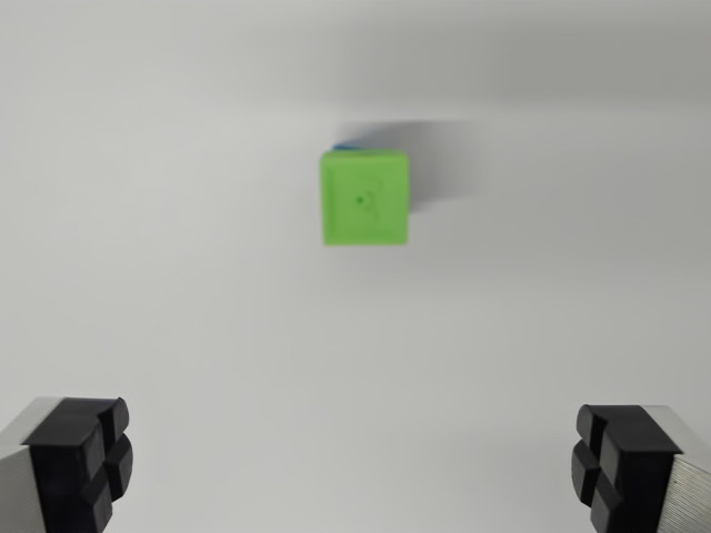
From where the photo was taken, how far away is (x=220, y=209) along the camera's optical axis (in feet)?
1.498

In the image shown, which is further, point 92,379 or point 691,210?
point 92,379

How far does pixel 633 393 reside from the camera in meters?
0.500

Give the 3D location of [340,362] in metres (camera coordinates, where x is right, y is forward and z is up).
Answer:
(-0.021, 0.494, -0.083)

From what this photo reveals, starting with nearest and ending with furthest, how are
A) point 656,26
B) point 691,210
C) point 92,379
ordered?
point 656,26
point 691,210
point 92,379

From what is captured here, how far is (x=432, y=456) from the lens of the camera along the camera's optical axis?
520 millimetres

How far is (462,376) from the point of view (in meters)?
0.497

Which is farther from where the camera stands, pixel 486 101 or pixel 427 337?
pixel 427 337

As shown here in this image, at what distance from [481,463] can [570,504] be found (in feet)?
0.317

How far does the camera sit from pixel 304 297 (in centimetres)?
47.7

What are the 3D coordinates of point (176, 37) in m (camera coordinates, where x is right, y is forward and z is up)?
(-0.140, 0.420, 0.171)

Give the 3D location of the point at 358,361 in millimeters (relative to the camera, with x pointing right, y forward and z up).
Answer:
(-6, 494, -82)

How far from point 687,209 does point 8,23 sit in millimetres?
539

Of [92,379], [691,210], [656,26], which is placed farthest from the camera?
[92,379]

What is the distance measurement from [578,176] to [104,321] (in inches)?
16.15

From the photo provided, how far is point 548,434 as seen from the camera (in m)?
0.512

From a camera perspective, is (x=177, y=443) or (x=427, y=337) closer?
(x=427, y=337)

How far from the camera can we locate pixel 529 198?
0.451 metres

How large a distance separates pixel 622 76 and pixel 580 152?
6.2 centimetres

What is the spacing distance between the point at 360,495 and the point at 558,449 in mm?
188

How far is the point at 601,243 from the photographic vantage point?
0.461m

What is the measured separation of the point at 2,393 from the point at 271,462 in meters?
0.247

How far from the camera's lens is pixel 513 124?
0.435 m
